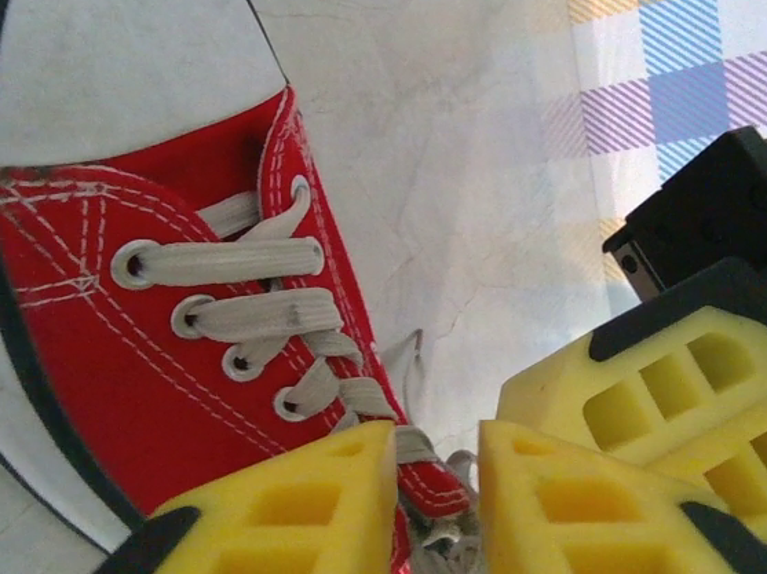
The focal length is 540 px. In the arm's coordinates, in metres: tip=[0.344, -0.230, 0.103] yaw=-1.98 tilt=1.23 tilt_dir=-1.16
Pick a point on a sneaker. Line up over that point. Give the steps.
Sneaker: pixel (187, 339)
Where the gripper would land: (217, 443)
Gap right in the picture ≈ -0.013 m
Gap up in the picture ≈ 0.020 m
Picture right, in the arm's axes = (cos(yaw), sin(yaw)) = (cos(-1.98), sin(-1.98)) = (-0.398, -0.917)
Picture up, in the arm's axes = (-sin(yaw), cos(yaw)) = (0.917, -0.398)
Move = gap right × picture right + gap up × picture up = -0.013 × (-0.398, -0.917) + 0.020 × (0.917, -0.398) = (0.024, 0.004) m
Goal = tip + move = (0.344, -0.230) + (0.024, 0.004) = (0.368, -0.226) m
Distance to move = √(0.024² + 0.004²) = 0.024 m
Lined up to begin with (within 0.02 m)? 0.024 ≥ 0.02, so no
